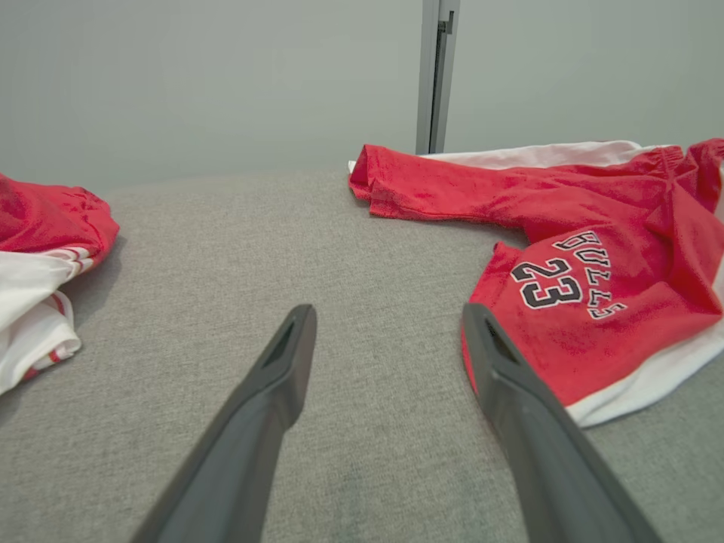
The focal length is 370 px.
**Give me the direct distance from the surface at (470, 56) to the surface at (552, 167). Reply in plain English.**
From the surface at (470, 56) to the surface at (552, 167) it is 43.7 cm.

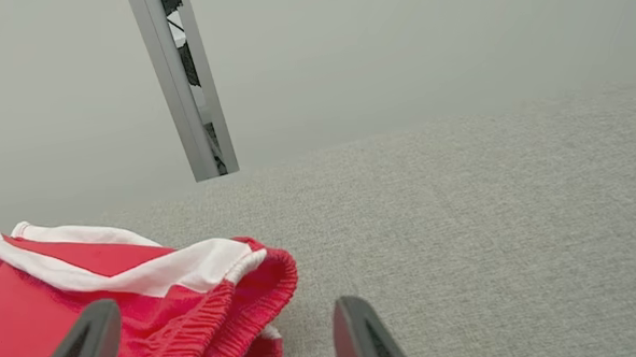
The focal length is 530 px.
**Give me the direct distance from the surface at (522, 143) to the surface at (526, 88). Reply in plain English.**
From the surface at (522, 143) to the surface at (526, 88) it is 41.9 cm.

